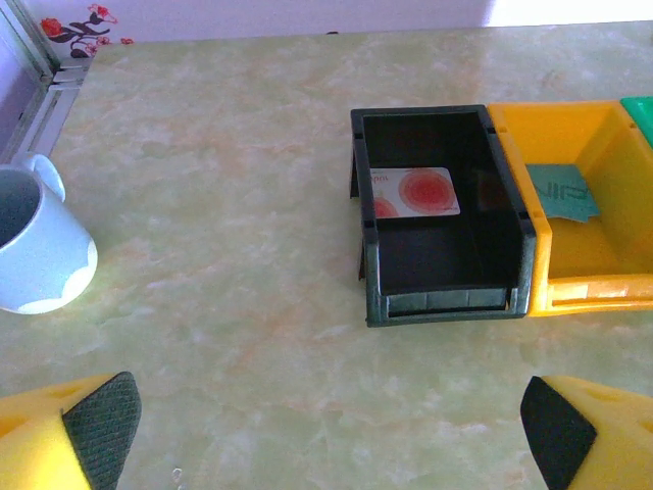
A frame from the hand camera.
Of the grey-green card at column 561, row 190 and the black bin at column 439, row 300, the one nearer the lens is the black bin.
Straight-line distance, the grey-green card at column 561, row 190 to the black bin at column 439, row 300: 0.19 m.
The camera is separated from the orange bin at column 597, row 291 by 0.30 m.
In the real scene, the orange bin at column 597, row 291 and pixel column 580, row 215 are separated by 0.10 m, point to point.
The estimated depth of pixel column 580, row 215 from the camera is 0.36 m.
From pixel column 99, row 474 to pixel column 337, row 477 it is 0.23 m.
The distance of pixel column 65, row 124 from pixel column 207, row 169 is about 0.20 m.
